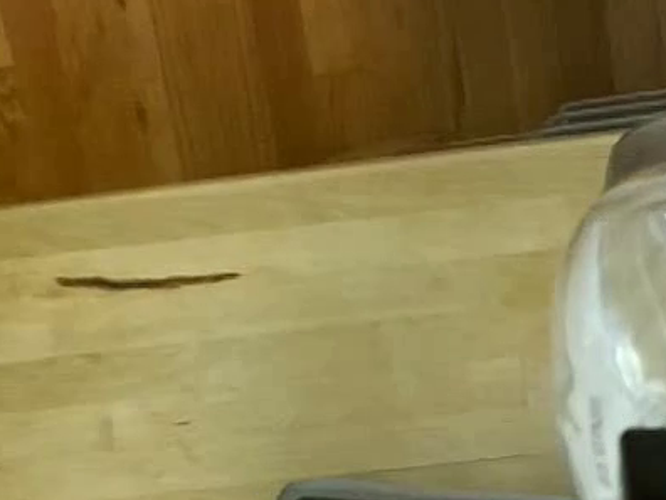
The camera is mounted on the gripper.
For this image, is the camera closer to the spot at (73, 110) or not, when compared with the spot at (473, 366)?
Answer: No
Can you tell me which is farther away, the spot at (199, 202) or the spot at (145, 31)?
Answer: spot at (145, 31)
Does the spot at (231, 111) lie beyond 0.7 metres of the camera?
Answer: Yes
I need to know: is the spot at (51, 276) nearer the camera than the spot at (296, 66) is?
Answer: Yes
Length of the straight line joining the spot at (473, 366) and the spot at (231, 111), in metres?
Answer: 0.99
